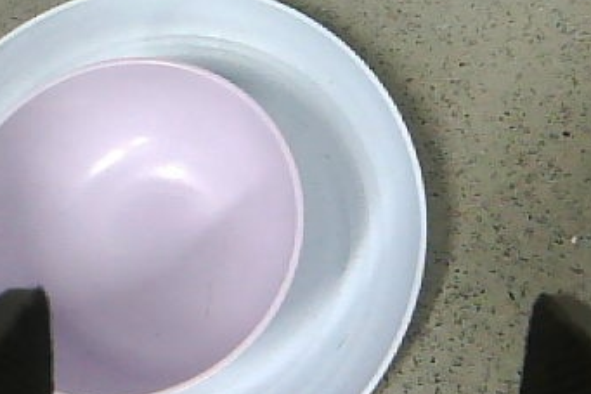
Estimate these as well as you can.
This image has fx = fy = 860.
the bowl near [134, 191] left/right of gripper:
Left.
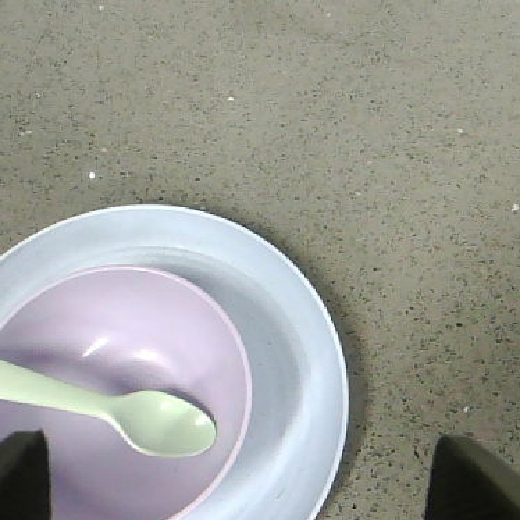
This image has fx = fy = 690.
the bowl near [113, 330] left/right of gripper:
Left.
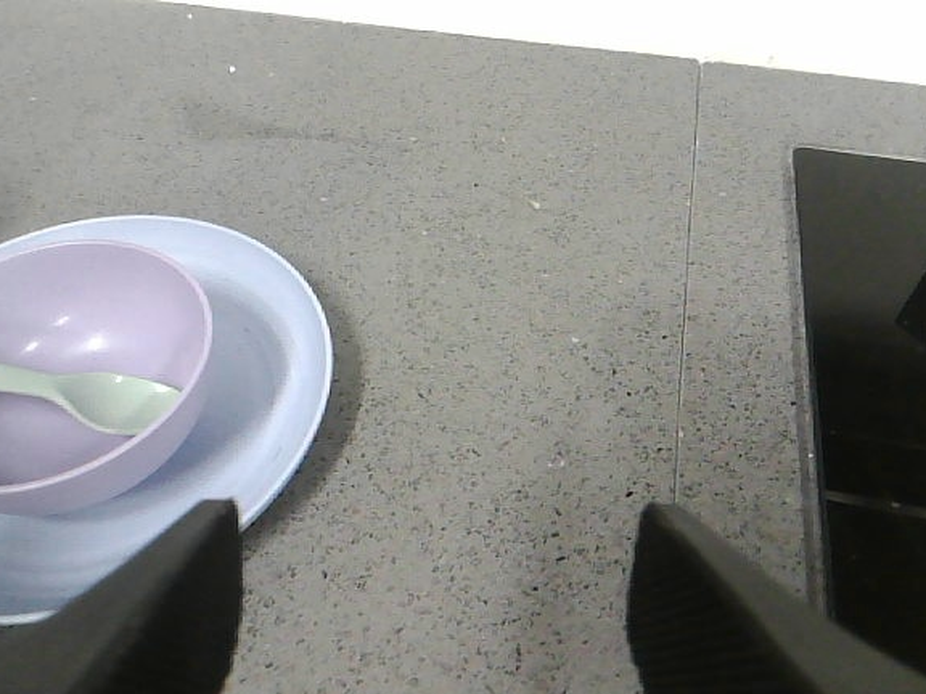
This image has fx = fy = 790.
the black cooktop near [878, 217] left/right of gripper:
Right.
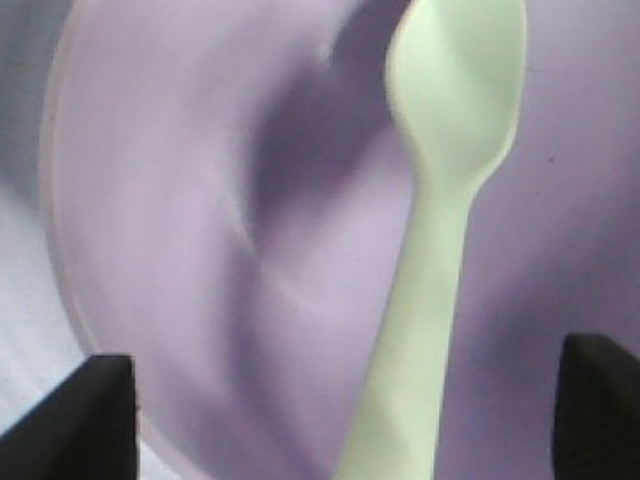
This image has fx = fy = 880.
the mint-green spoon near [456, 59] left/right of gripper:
Right.
